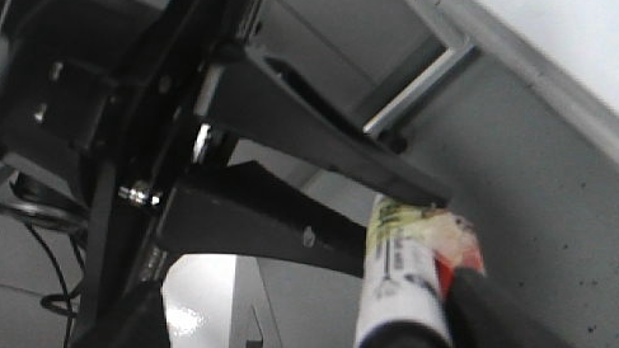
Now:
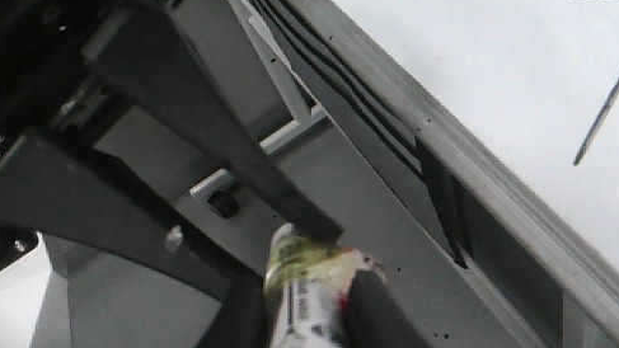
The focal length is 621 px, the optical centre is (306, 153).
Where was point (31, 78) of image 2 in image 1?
[167, 143]
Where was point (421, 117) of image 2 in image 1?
[531, 73]
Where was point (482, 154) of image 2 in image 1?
[595, 105]
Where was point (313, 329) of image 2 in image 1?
moved
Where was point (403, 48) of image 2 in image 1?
[508, 5]
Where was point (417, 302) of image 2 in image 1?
[607, 215]
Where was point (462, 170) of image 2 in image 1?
[577, 123]
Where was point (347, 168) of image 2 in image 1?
[513, 84]
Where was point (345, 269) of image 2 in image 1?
moved
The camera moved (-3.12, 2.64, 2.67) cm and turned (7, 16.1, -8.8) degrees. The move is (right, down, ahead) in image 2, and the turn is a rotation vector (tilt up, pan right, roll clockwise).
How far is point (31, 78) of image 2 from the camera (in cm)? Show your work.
Match in image 1: (167, 143)
Lens distortion: small
Without the rotation = (167, 143) rotated by (-7, -16.1, 8.8) degrees = (-37, 184)
Shift in y = 184 - 78 = 106 px
Pixels from centre = 184 - 153 = 31 px
Depth = (focal length · move down - pixels from centre · move ahead) / shift = (621 · 2.64 - 31 · 2.67) / 106 = (1639.44 - 82.77) / 106 = 1556.67 / 106 = 14.7 cm
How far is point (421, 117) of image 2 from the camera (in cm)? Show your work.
Match in image 1: (531, 73)
Lens distortion: small
Without the rotation = (531, 73) rotated by (-7, -16.1, 8.8) degrees = (350, 172)
Shift in x = 350 - 421 = -71 px
Pixels from centre = 350 - 306 = 44 px
Depth = (focal length · move right - pixels from centre · move ahead) / shift = (621 · (-3.12) - 44 · 2.67) / (-71) = (-1937.52 - 117.48) / (-71) = -2055 / (-71) = 28.9 cm
